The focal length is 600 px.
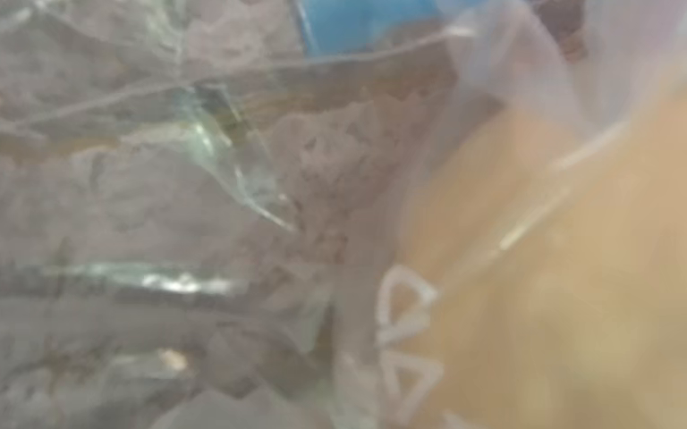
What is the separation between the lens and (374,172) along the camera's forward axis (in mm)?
107

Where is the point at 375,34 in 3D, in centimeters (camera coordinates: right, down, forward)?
(0.5, -2.9, 9.9)

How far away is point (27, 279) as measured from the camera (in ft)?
0.276

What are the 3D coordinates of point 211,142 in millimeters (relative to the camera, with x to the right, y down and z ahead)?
(-20, -11, 91)

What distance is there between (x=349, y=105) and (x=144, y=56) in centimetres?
3.4

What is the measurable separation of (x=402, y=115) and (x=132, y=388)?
2.38 inches

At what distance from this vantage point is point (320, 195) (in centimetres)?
10.3

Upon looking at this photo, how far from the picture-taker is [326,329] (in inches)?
4.42

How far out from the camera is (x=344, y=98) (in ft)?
0.327

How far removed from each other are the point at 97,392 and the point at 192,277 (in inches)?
0.82

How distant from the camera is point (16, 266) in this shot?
0.083m

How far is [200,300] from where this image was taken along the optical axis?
3.87 inches

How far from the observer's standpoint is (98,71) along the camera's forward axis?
0.080 meters

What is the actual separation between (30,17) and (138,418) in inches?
2.33

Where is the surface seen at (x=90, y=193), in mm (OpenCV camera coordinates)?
(-35, -3, 85)

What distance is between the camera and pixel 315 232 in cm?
10.5

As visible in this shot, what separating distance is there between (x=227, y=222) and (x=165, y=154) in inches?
0.58
